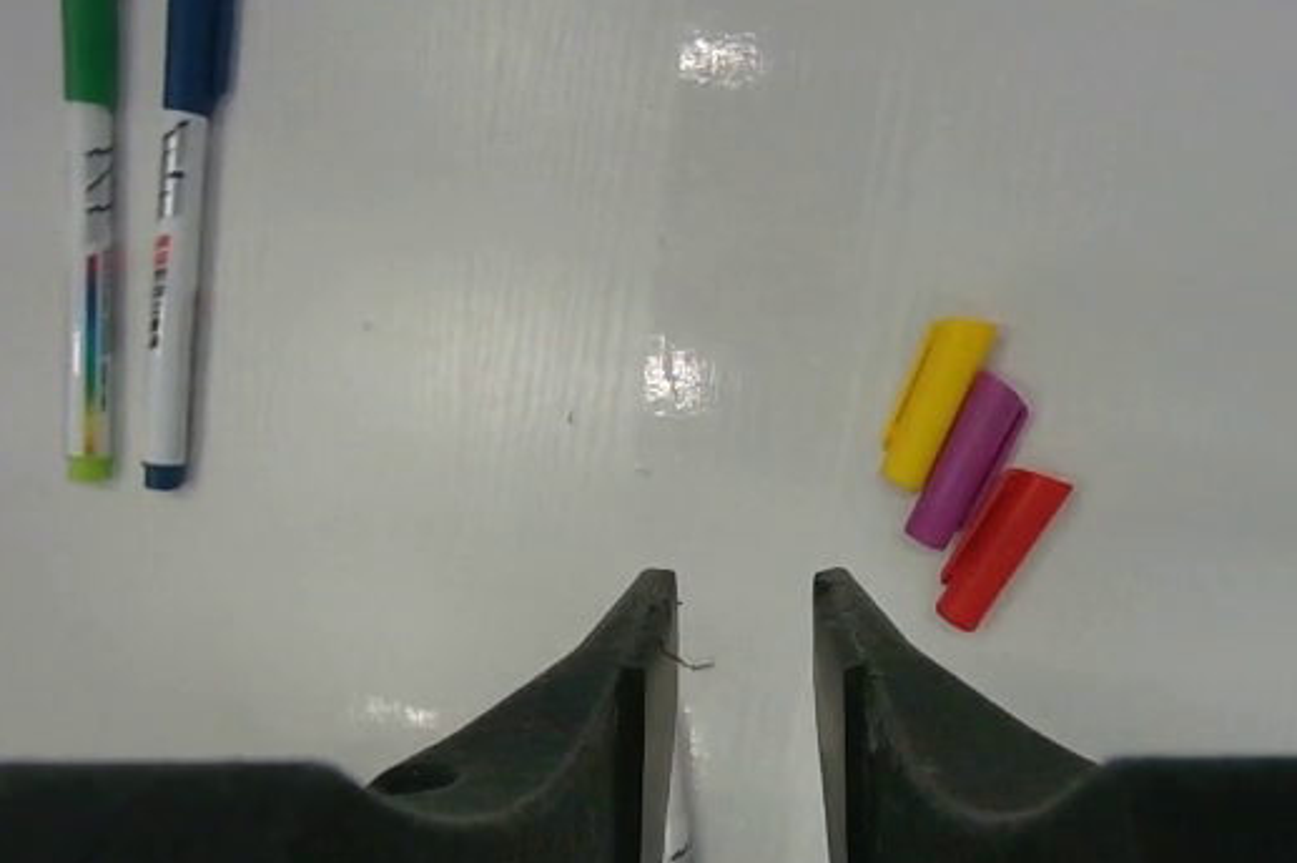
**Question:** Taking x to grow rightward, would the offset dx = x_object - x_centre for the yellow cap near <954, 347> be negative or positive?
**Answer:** Positive

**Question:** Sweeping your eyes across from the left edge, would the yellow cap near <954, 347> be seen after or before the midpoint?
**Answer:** After

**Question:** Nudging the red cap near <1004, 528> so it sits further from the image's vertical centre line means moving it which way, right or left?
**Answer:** Right

